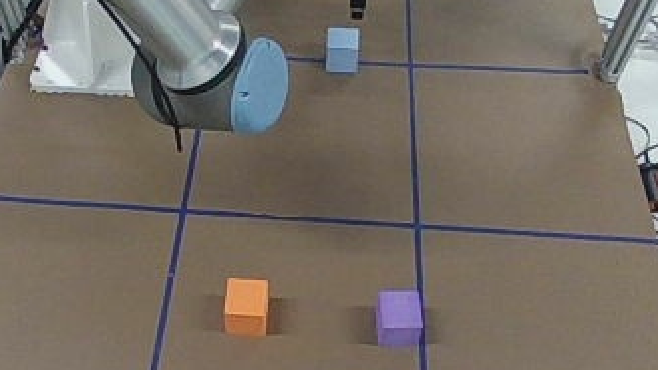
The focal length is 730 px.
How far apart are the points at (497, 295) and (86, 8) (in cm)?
87.7
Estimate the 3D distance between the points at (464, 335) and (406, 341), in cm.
9.2
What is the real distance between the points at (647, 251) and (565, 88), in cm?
38.1
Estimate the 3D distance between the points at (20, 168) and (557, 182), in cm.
94.7
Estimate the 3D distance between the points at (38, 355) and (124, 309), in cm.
14.1
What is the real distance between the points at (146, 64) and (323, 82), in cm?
55.0
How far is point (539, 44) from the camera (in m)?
1.49
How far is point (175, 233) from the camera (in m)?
1.22
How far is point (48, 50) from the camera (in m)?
1.45
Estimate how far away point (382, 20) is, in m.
1.54
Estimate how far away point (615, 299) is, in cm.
115.1
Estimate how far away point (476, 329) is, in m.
1.12
